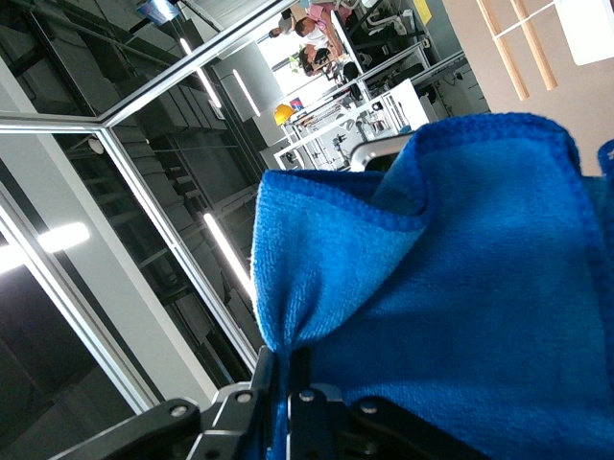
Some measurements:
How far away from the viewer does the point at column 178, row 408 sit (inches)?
The camera is 4.3 inches from the point at column 178, row 408.
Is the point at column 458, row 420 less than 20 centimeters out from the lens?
yes
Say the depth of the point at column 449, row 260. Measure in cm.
15.4 centimeters.
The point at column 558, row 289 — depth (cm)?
About 14.9 centimeters from the camera.
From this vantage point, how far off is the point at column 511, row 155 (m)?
That's 0.153 meters.
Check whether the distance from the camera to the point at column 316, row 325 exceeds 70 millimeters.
yes
